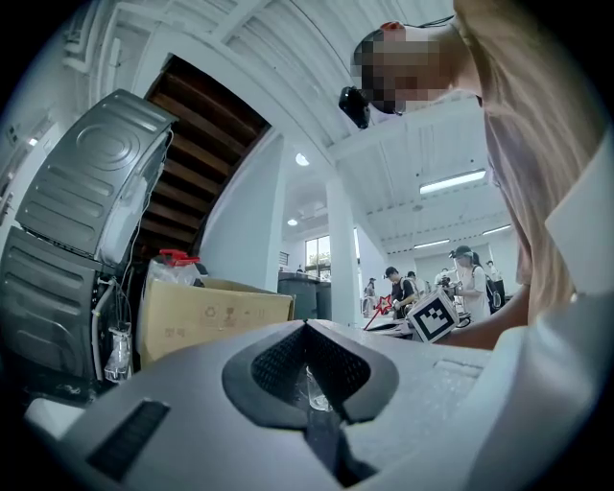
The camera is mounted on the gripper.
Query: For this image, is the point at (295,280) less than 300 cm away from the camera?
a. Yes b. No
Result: a. Yes
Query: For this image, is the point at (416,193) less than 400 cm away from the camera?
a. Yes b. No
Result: a. Yes
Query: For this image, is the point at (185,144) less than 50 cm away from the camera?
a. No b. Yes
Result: a. No
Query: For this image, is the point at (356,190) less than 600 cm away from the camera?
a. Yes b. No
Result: a. Yes
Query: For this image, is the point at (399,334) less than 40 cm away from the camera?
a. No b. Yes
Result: b. Yes
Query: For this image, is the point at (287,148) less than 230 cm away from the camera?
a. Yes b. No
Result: a. Yes
